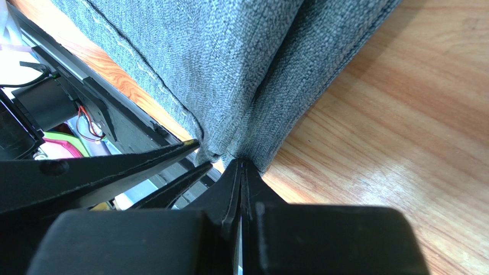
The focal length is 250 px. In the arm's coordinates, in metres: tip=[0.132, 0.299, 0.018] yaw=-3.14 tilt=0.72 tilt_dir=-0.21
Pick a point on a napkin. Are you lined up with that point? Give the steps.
Napkin: at (241, 63)
Where the gripper would land if lowered straight down: (249, 156)
Offset right in the image: about 0.006 m, after correcting for the viewing angle (in raw pixels, the point is left of the landing spot)
Offset up in the image: about 0.070 m
Image right, in the arm's axes = (cos(yaw), sin(yaw)) = (cos(-3.14), sin(-3.14)) = (-1.000, -0.002)
Image up, in the arm's axes = (-sin(yaw), cos(yaw)) = (0.002, -1.000)
Move = offset right * image right + offset up * image up = 0.006 * (-1.000, -0.002) + 0.070 * (0.002, -1.000) = (-0.006, -0.070) m
New position = tip + move = (0.132, 0.299) + (-0.006, -0.070) = (0.126, 0.229) m
Distance to move = sqrt((-0.006)^2 + (-0.070)^2) = 0.070 m
Lined up (within 0.02 m)? 0.070 >= 0.02, so no
